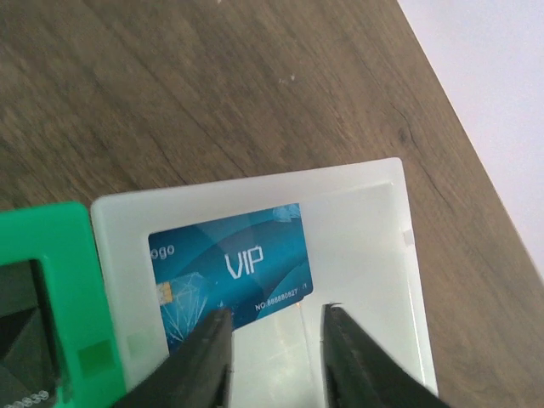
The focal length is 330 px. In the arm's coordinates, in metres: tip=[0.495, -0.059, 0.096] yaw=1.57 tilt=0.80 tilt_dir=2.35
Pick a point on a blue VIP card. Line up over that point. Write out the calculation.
Blue VIP card: at (242, 263)
Spot straight below the gripper: (195, 299)
Error right in the picture ≈ 0.024 m
Error up in the picture ≈ 0.014 m
Picture right, in the arm's axes = (cos(yaw), sin(yaw)) = (cos(1.57), sin(1.57)) = (0.001, 1.000)
Picture up, in the arm's axes = (-sin(yaw), cos(yaw)) = (-1.000, 0.001)
Move = error right × picture right + error up × picture up = 0.024 × (0.001, 1.000) + 0.014 × (-1.000, 0.001) = (-0.014, 0.024) m
New position = tip + move = (0.495, -0.059) + (-0.014, 0.024) = (0.481, -0.035) m
Length of the move = √((-0.014)² + 0.024²) = 0.028 m
Lined up to begin with (within 0.02 m)? 0.028 ≥ 0.02, so no
